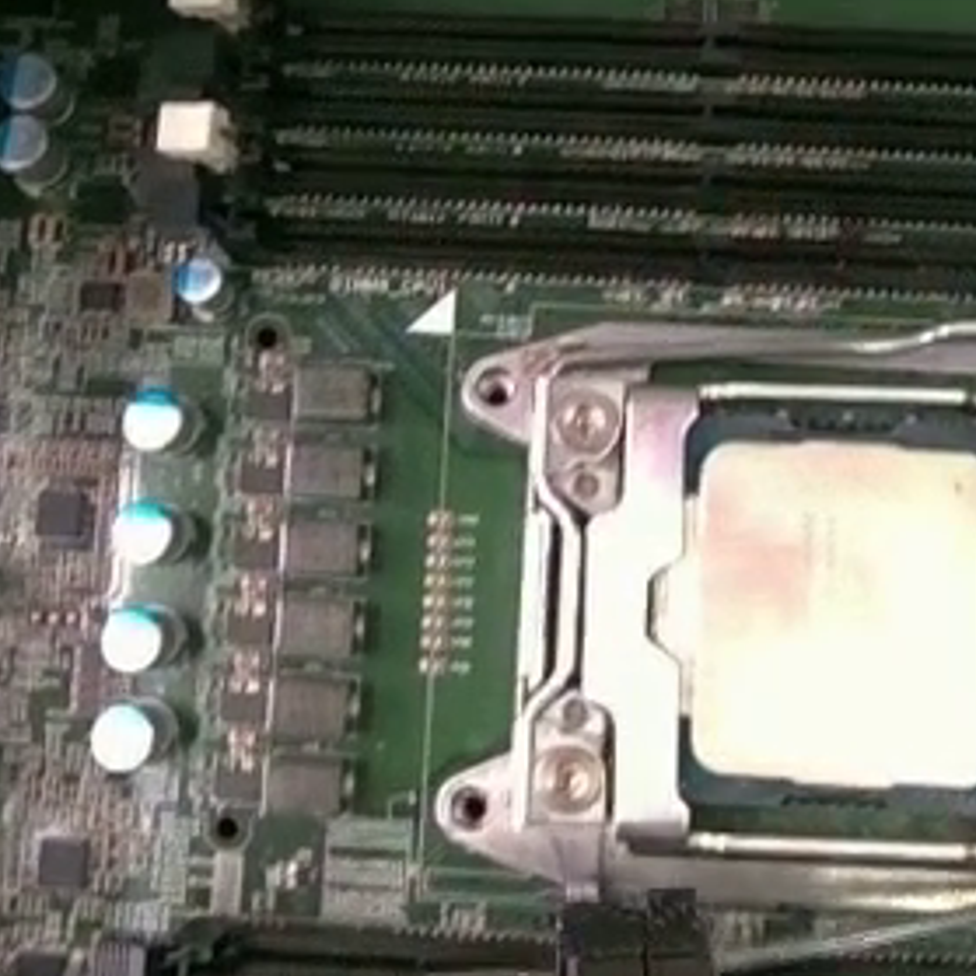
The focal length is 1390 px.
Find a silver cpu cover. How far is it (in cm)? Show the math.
Pixel: (848, 568)
Endpoints: (811, 902), (845, 333)
Apparent size = √((845 - 811)² + (902 - 333)²) = 570 px
True size ≈ 7.4 cm
Distance from the camera = focal length × true size / apparent size = 1390 × 7.4 / 570 = 18.0 cm
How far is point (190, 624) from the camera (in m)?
0.187
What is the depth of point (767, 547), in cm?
17.9
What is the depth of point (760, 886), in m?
0.178
